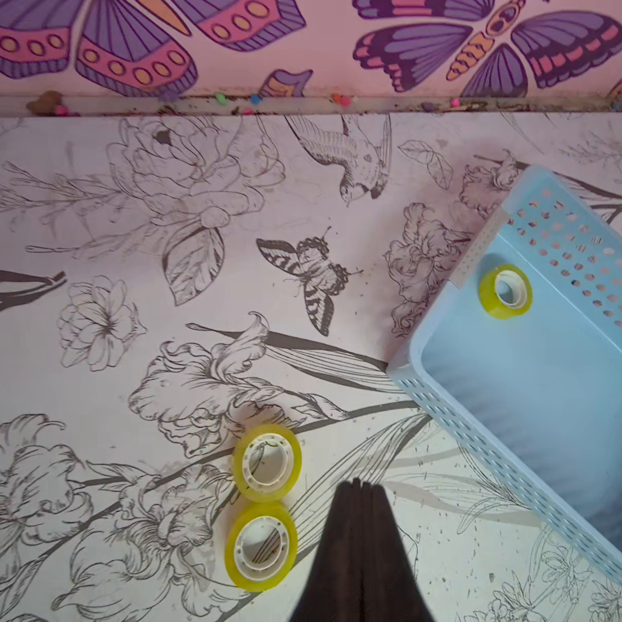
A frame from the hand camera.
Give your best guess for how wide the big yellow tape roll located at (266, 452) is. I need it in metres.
0.047 m
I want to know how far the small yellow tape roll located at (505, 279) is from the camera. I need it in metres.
0.348 m
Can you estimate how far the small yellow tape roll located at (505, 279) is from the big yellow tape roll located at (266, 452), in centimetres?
26.4 cm
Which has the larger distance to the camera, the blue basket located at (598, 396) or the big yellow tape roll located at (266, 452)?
The blue basket
